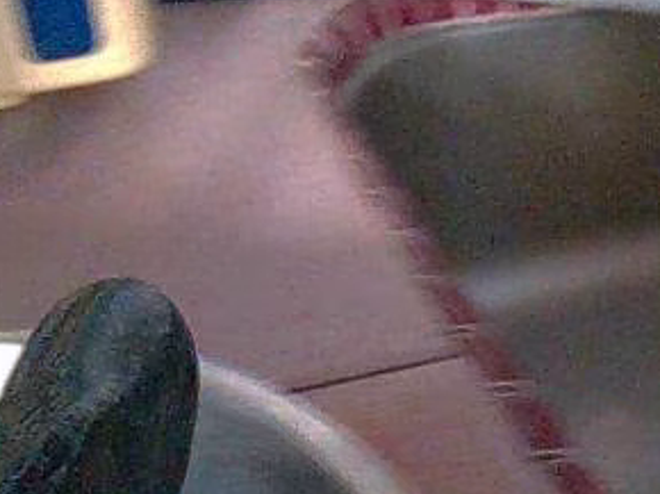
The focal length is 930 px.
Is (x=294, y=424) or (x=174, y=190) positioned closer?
(x=294, y=424)

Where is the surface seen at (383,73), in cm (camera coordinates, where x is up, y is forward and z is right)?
(6.3, 34.6, 2.0)

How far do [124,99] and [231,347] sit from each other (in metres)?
0.11

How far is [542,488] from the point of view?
0.17 m

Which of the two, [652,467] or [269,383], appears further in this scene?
[652,467]

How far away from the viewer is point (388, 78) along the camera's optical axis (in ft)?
1.15

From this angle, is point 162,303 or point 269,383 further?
point 269,383

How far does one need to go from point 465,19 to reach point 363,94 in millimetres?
58

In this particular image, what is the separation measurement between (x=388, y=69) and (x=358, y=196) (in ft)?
0.35

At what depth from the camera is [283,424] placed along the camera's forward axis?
0.579 ft

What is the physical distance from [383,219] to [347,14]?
0.427 feet

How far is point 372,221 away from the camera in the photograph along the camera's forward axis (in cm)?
24.5

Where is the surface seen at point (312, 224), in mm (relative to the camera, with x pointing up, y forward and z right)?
(5, 242, -4)

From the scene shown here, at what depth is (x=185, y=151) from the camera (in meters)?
0.27

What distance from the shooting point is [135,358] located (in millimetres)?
88

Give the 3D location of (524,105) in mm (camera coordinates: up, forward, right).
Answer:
(59, 389, 82)

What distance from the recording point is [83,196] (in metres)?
0.25

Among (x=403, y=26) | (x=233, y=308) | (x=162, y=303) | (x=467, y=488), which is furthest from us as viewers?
(x=403, y=26)

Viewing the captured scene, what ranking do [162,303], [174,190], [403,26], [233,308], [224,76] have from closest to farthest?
[162,303] → [233,308] → [174,190] → [224,76] → [403,26]

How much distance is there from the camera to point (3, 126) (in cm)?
27.0

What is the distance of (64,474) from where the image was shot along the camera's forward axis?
0.07m

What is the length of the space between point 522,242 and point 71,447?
36.9 cm

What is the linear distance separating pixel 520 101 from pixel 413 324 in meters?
0.20
